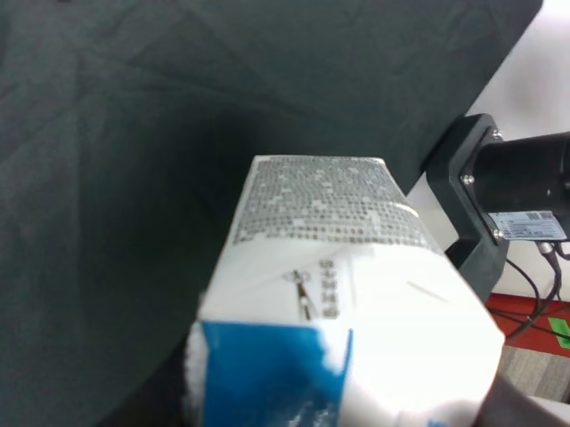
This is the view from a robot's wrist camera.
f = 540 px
**Estimate the true distance between pixel (446,62) and pixel (365,154). Answer in centimeters. Return JSON.**
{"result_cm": 15.3}

**Tell me the distance from the camera to pixel (259,69). Answer in centimeters. Return JSON.**
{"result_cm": 37.7}

**Do you see a black arm mount anywhere? Return JSON.**
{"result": true}

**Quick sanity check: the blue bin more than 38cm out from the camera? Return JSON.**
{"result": null}

